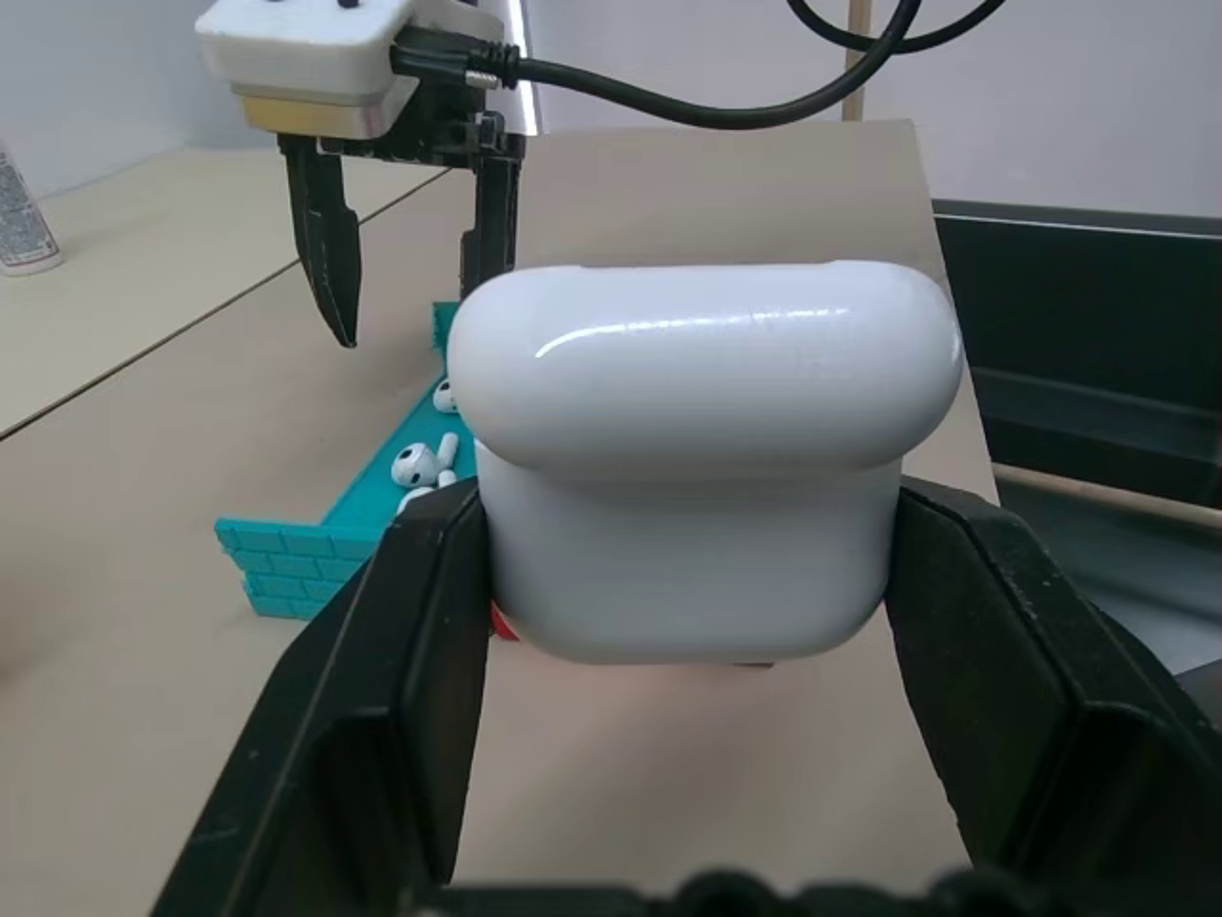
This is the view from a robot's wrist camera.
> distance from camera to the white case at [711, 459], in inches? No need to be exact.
It's 3 inches away.
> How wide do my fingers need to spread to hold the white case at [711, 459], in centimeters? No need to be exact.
Around 5 centimeters, I'd say.
